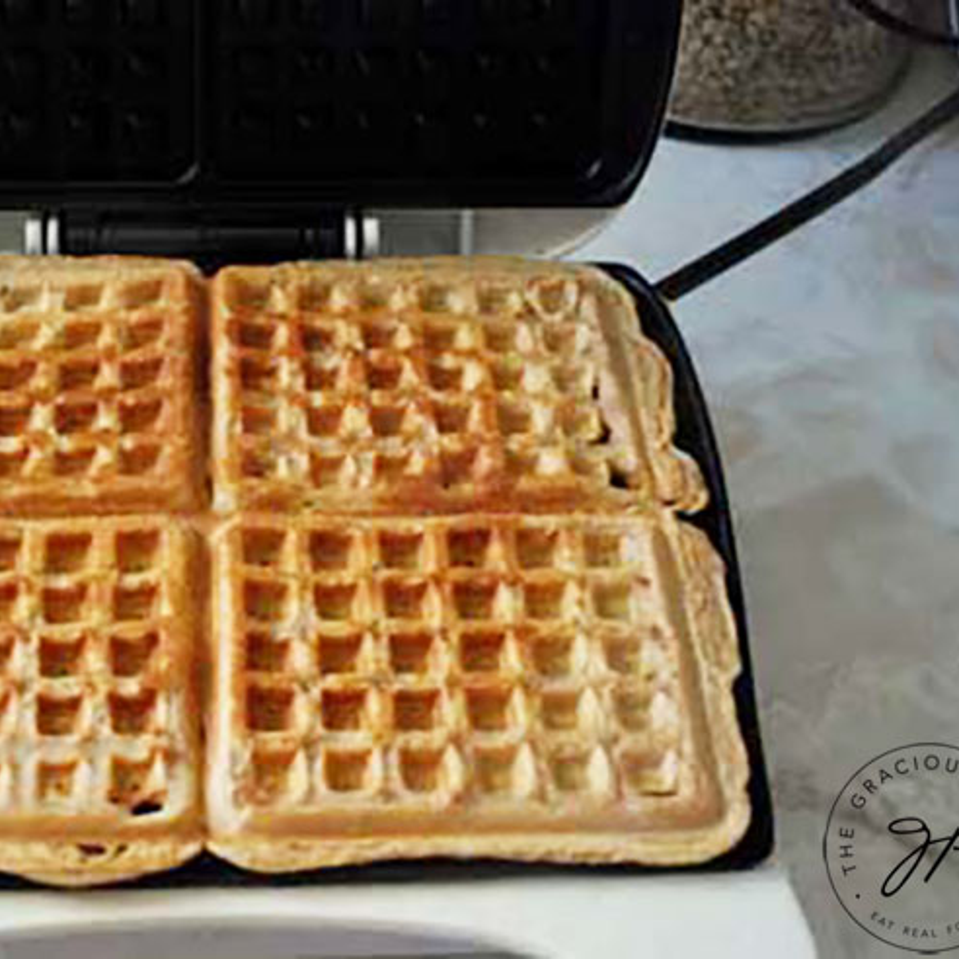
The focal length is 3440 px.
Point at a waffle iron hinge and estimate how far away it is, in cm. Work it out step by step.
Pixel: (205, 236)
Opposite edges: (26, 232), (377, 236)
Apparent span = √((377 - 26)² + (236 - 232)²) = 351 px
True span ≈ 8.8 cm
Distance from the camera = focal length · true span / apparent span = 3440 · 8.8 / 351 = 86.2 cm
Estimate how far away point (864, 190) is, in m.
1.032
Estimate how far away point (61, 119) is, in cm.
84.2
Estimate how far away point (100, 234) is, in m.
0.862
